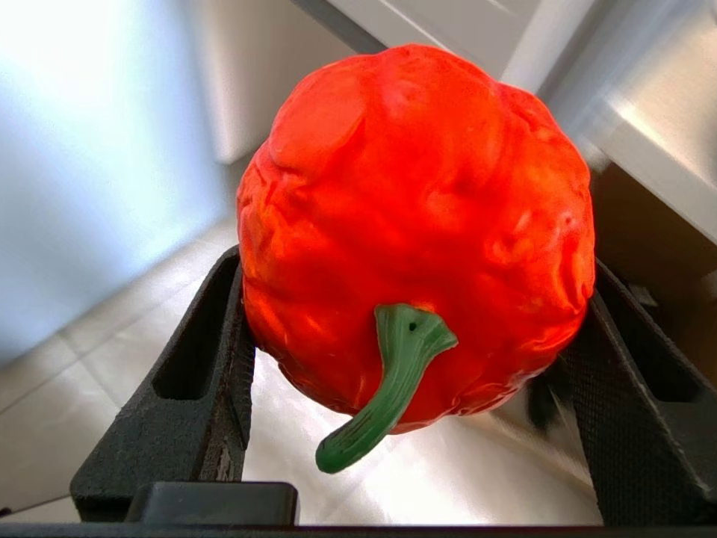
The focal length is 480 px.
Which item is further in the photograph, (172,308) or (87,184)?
(172,308)

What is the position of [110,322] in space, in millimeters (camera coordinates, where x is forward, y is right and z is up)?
(1140, -574, -121)

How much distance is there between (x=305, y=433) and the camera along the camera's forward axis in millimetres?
1047

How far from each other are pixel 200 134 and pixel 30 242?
13.33 inches

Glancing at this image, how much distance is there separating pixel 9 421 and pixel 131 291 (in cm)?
35.1

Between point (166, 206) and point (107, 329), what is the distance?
0.347 meters

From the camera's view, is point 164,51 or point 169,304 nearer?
point 164,51

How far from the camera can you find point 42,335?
101.6 cm

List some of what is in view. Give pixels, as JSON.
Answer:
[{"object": "curved green stem", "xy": [388, 389]}]

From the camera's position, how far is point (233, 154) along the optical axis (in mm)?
1052

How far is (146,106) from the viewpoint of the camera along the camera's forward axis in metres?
0.783

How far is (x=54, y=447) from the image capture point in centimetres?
101.7

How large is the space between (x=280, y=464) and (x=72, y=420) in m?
0.453

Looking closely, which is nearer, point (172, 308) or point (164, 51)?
point (164, 51)

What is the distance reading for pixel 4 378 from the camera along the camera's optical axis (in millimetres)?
1056

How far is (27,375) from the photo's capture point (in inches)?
41.96

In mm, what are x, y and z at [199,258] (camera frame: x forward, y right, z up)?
(1233, -398, 30)

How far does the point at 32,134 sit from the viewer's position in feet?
2.227
